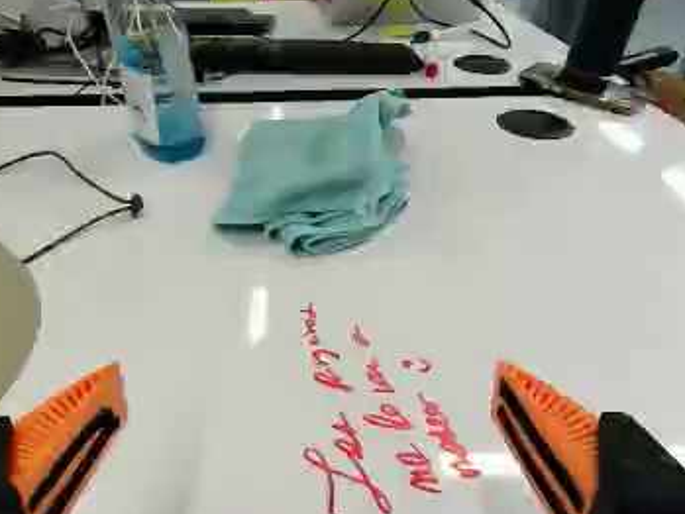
Estimate the camera's range to the green towel at 322,177. Answer in centimeters.
38.2 centimeters
In this picture, how far from the camera is the spray bottle at 158,50? Answer in centimeters.
44.1 centimeters
Estimate depth: the tabletop at 638,295. Answer in centimeters.
37.1 centimeters
